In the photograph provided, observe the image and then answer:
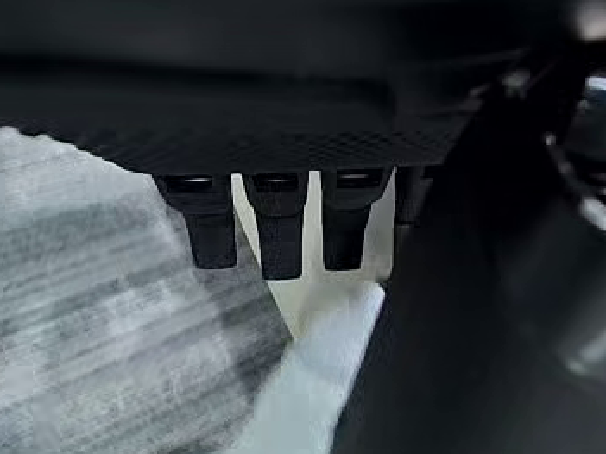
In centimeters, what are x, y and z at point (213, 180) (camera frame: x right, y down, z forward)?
(-2.2, -1.1, 12.5)

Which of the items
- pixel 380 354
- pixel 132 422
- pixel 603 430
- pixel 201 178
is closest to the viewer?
pixel 603 430

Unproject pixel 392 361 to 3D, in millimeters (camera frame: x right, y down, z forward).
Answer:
(14, 21, 82)

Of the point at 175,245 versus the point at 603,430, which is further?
the point at 175,245

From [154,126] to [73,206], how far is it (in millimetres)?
521

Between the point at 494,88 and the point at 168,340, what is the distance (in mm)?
509

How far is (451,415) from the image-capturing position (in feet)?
0.232

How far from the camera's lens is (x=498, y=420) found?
66 millimetres

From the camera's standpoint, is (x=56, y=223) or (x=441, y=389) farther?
(x=56, y=223)

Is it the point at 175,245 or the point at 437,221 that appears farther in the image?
the point at 175,245

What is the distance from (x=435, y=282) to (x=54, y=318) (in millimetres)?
508

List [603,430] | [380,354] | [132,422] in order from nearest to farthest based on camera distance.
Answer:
[603,430], [380,354], [132,422]

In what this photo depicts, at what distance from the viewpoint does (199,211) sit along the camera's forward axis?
141 mm

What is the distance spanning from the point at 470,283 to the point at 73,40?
0.057 meters

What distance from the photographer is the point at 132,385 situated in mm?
506

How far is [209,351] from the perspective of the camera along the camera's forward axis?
540 mm

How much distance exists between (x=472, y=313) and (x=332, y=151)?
3.5 cm

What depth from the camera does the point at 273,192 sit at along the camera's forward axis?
0.417 ft

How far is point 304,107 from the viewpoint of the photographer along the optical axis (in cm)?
6.9

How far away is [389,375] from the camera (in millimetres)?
82

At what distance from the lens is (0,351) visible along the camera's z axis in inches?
18.98

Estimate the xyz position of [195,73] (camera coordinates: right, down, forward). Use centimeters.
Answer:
(-1.3, -1.9, 6.3)

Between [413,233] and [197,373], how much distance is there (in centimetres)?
48.8
